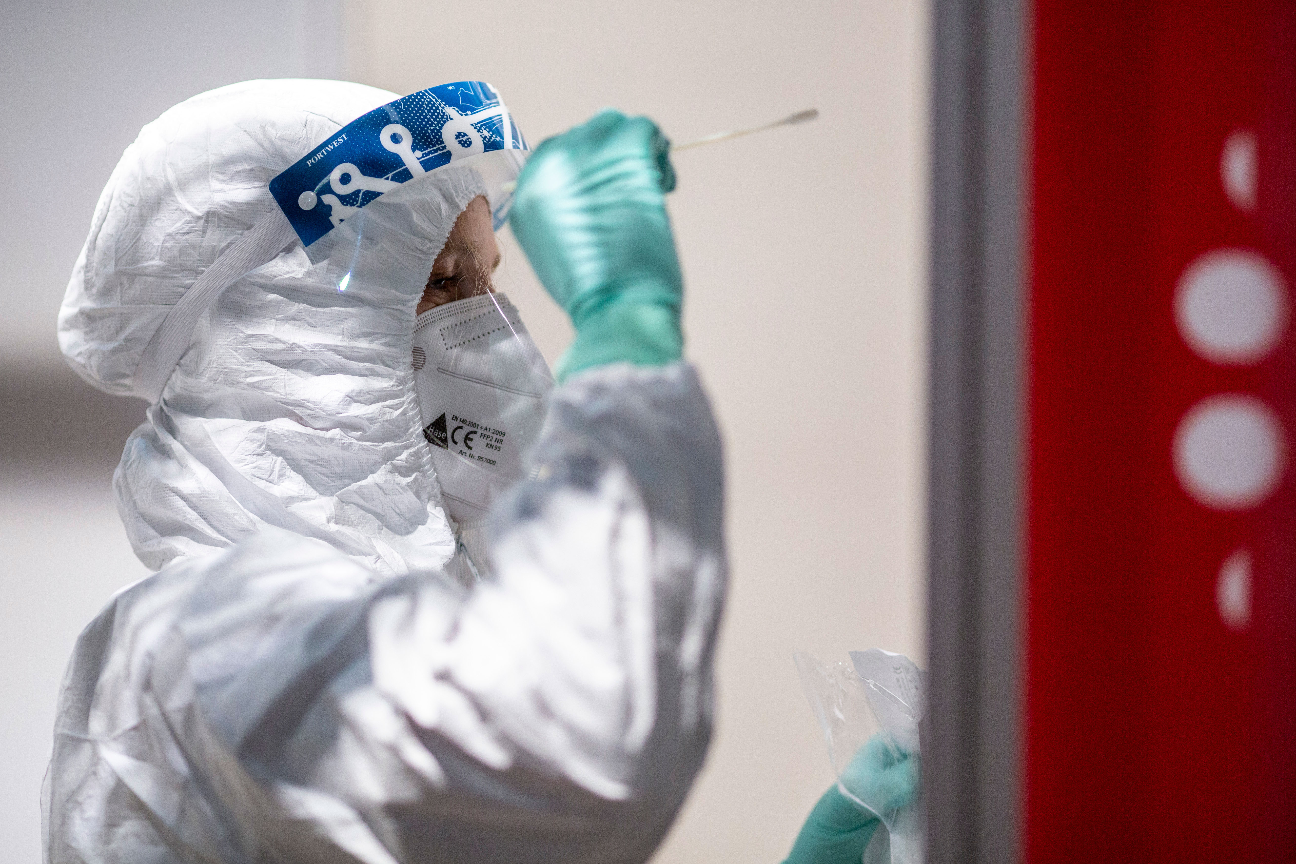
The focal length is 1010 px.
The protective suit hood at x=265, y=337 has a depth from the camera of 22 in.
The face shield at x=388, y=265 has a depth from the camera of 23 in.
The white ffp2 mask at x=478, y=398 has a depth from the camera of 24 in.
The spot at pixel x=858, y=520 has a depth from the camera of 30 in.
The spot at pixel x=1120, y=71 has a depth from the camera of 13 in.
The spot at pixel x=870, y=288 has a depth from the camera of 30 in.
